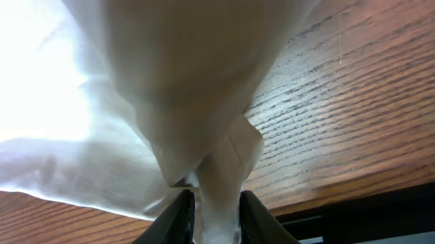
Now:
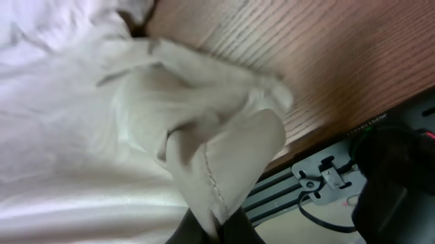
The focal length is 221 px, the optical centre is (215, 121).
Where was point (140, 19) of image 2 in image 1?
out of view
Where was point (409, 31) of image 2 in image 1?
out of view
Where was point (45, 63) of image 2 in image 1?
out of view
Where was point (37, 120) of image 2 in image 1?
out of view
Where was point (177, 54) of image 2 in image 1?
out of view
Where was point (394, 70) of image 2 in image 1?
out of view
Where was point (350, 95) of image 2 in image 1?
out of view
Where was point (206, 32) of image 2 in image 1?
out of view
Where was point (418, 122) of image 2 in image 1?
moved
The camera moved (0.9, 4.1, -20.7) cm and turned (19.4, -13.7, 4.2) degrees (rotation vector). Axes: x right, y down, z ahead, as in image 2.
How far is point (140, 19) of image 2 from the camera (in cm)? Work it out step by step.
In image 1: out of view, so can't triangulate
Depth by eye ≈ 30.6 cm
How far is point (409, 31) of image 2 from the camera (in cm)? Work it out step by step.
In image 1: out of view, so can't triangulate
Depth by eye ≈ 23.6 cm
